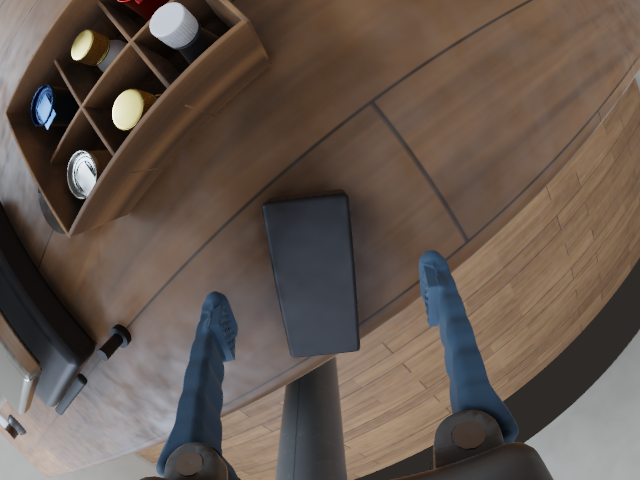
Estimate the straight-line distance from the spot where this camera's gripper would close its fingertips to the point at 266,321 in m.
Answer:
0.060

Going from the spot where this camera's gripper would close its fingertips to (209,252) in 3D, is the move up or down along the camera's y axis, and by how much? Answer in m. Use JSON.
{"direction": "up", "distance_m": 0.026}

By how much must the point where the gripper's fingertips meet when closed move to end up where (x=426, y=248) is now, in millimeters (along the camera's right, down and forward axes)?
(73, -29, 15)

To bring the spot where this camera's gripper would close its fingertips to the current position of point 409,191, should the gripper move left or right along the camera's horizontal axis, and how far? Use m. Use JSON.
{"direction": "right", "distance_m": 0.056}

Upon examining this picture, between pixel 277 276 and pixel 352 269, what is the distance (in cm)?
4.5

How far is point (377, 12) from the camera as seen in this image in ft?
0.462

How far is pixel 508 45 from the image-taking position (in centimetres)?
14.3

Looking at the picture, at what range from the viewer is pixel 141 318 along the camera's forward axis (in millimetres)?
205

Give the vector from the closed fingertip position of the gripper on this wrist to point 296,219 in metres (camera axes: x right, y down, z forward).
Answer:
(-0.016, -0.046, -0.017)

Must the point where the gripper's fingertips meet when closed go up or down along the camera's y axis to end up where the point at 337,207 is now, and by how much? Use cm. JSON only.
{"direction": "up", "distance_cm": 5.3}

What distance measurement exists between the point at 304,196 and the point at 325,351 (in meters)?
0.105

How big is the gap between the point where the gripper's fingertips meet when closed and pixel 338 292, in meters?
0.010

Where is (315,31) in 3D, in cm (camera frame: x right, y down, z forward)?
(-0.3, -13.4, 14.6)

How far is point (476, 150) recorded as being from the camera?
16.8 cm

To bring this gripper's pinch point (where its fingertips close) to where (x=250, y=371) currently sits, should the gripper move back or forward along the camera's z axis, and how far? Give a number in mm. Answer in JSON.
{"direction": "forward", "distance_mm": 46}

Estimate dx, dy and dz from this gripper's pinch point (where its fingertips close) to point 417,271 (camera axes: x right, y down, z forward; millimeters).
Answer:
(68, -12, 20)

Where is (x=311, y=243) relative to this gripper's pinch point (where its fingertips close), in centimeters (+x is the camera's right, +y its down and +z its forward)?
(-0.7, -3.3, -1.3)

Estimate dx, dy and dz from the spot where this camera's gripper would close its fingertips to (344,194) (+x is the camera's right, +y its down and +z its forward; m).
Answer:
(0.011, -0.060, -0.020)

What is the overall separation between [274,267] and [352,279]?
47mm

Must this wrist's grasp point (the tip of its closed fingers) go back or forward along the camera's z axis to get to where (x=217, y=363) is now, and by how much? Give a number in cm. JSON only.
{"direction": "back", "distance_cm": 5.1}
